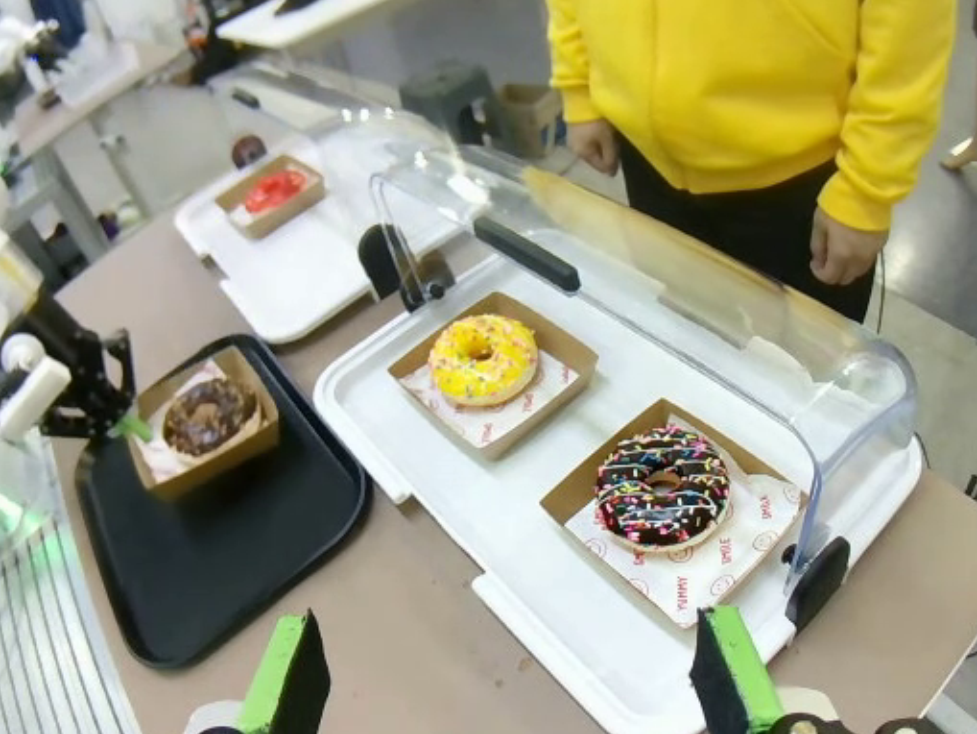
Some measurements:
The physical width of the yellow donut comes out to 9.0 centimetres.
